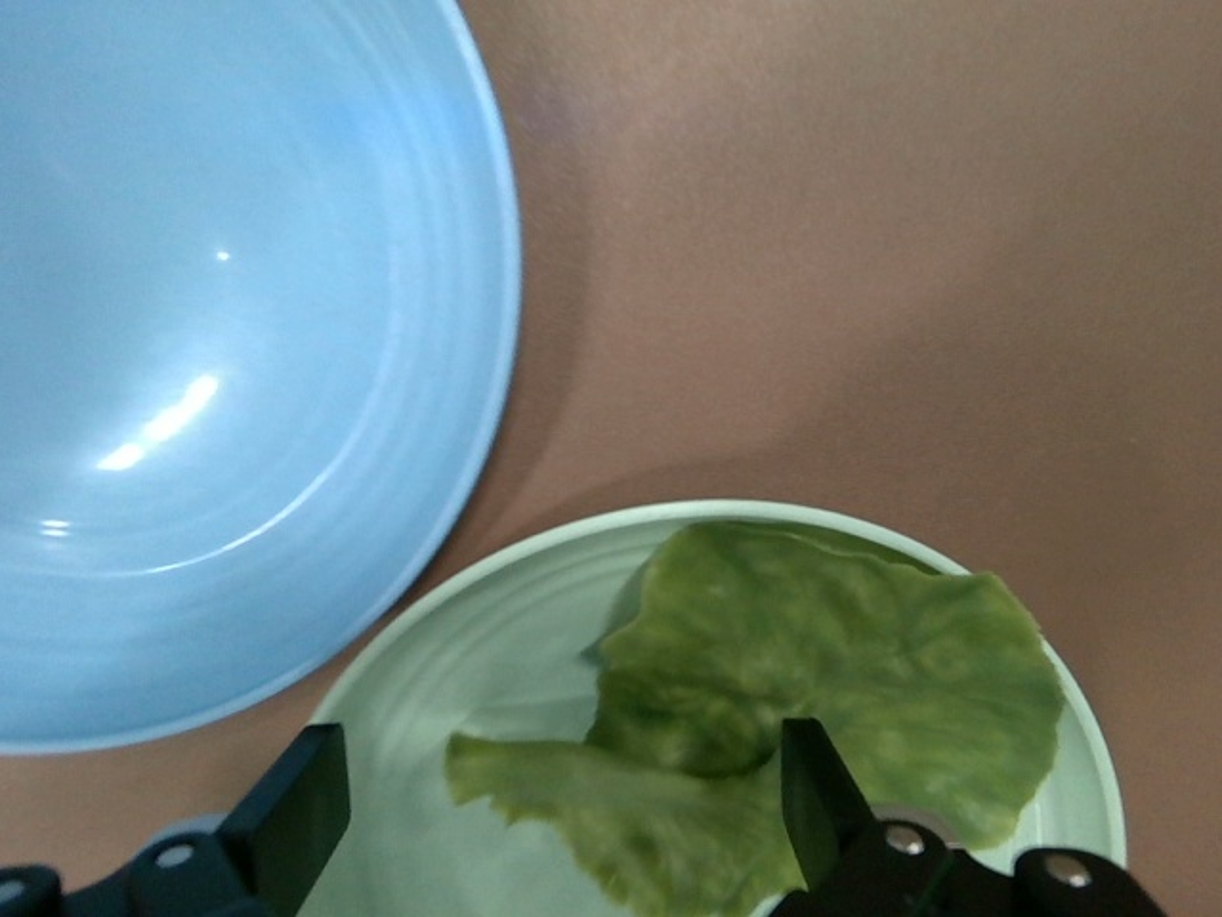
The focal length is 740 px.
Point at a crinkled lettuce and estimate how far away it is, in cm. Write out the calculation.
Pixel: (766, 621)
Opposite edges: (453, 792), (1037, 631)
Size in the image = √((1037 − 453)² + (792 − 631)²) = 606 px
Physical size ≈ 13.2 cm
Depth = focal length × physical size ÷ size in the image = 740 × 13.2 ÷ 606 = 16.1 cm
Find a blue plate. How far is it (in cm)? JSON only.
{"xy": [260, 253], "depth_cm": 15.8}
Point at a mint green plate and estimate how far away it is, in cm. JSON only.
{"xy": [482, 658], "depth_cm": 16.8}
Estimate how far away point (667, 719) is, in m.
0.172
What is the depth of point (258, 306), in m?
0.160
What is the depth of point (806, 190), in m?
0.166
